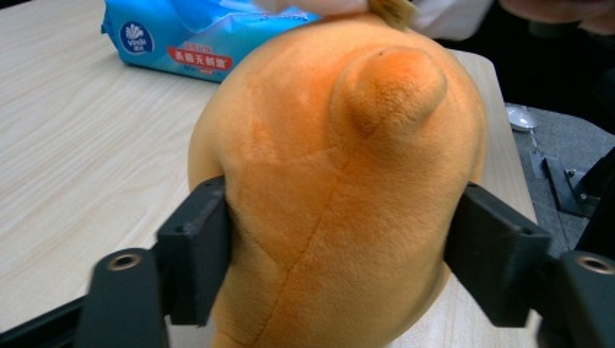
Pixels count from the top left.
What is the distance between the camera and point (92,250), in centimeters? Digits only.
16.5

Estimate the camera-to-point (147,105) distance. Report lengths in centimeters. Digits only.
26.3

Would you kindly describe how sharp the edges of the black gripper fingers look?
The gripper fingers look somewhat soft and blurry, especially close to the camera.

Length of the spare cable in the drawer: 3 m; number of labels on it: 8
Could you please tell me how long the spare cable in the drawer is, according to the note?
3 m

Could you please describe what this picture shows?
A black two-fingered gripper is holding an orange plush toy over a light wood-grain table, with a blue Vinda packet behind it.

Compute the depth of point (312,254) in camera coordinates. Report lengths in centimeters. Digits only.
7.5

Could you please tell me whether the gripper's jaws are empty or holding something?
Holding something

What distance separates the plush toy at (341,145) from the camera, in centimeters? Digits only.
7.0

